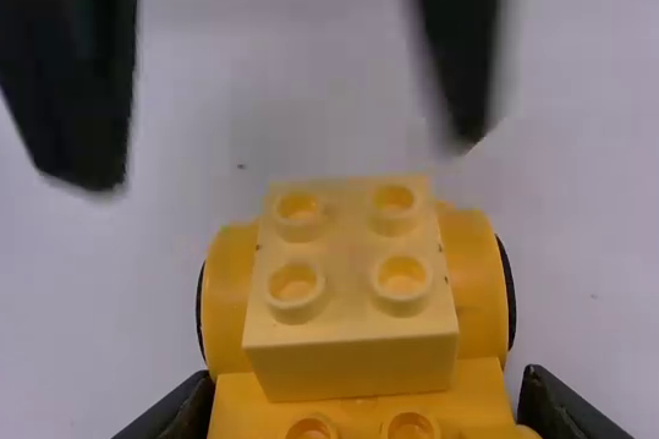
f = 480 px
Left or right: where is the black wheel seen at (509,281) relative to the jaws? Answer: right
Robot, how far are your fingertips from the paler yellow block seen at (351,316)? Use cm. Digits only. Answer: 3.1
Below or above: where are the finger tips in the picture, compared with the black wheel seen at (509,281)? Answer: below
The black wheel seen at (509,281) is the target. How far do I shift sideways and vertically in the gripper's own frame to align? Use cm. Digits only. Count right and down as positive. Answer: [2.6, -2.2]
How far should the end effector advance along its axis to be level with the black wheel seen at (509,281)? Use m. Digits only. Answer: 0.008
